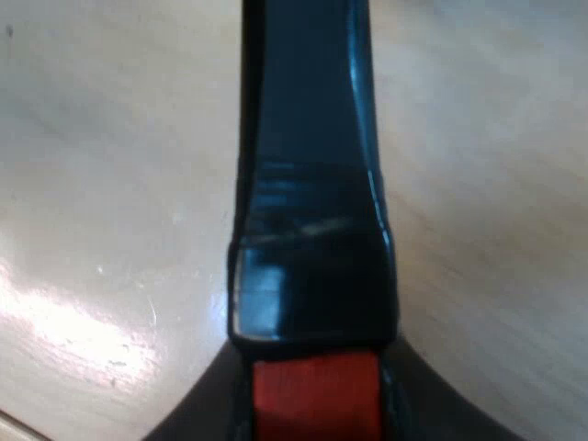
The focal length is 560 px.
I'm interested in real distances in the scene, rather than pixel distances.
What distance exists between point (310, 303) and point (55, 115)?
0.618 ft

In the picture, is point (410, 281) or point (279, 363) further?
point (410, 281)

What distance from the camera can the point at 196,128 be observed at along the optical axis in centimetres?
23.2

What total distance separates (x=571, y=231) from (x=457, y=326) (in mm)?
59

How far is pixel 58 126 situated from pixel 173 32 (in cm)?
6.1

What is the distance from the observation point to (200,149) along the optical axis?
23.0 cm

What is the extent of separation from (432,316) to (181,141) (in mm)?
123

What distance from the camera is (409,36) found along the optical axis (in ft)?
0.77

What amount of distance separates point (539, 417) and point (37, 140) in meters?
0.23

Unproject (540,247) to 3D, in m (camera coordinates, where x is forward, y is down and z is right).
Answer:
(0.223, 0.007, 0.094)

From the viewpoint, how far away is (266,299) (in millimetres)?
86

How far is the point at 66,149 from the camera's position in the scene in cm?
23.1

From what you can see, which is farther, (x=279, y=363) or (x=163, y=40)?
(x=163, y=40)

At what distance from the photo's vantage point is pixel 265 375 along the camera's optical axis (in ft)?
0.28

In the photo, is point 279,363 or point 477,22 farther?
point 477,22

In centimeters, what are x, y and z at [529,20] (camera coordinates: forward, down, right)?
(23.5, -8.7, 9.4)

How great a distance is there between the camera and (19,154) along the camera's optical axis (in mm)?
231

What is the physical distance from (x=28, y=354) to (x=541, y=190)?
0.21 meters

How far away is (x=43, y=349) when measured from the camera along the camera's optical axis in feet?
0.72

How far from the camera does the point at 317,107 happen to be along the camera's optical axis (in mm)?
90

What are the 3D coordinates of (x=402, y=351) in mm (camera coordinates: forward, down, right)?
(92, 20, 16)
